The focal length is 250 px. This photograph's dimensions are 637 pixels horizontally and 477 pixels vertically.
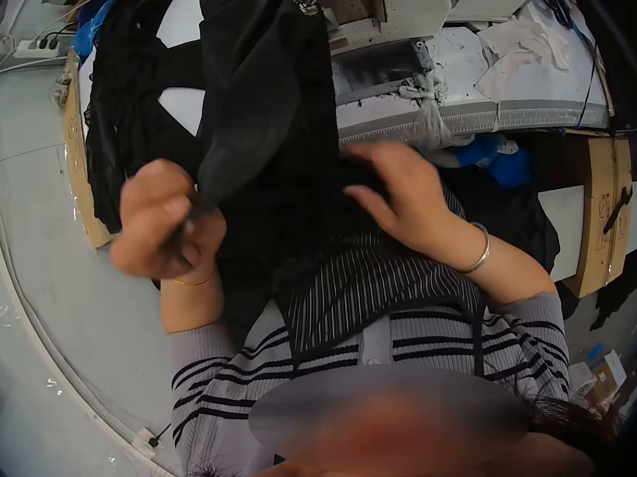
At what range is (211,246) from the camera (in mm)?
154

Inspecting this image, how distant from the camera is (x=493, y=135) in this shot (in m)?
0.693

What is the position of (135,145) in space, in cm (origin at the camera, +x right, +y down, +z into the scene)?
(-30.9, -16.2, 31.1)

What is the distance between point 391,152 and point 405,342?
175 millimetres

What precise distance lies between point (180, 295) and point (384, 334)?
0.754ft

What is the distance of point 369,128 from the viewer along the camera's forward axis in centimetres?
26.0

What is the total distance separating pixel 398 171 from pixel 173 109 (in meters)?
0.340

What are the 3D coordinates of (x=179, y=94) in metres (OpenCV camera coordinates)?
(-0.212, -0.228, 0.289)

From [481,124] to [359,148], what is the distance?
6.85 inches

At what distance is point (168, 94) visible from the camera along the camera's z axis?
0.290 metres

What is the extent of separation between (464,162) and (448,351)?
81.7 centimetres

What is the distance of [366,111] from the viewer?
0.250m

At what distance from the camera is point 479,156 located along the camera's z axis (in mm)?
731

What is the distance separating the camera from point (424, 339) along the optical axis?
0.599 ft

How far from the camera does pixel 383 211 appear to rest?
0.249 m

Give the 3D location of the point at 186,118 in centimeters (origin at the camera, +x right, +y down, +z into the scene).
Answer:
(-19.4, -18.2, 29.7)

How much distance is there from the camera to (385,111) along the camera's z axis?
0.805 ft
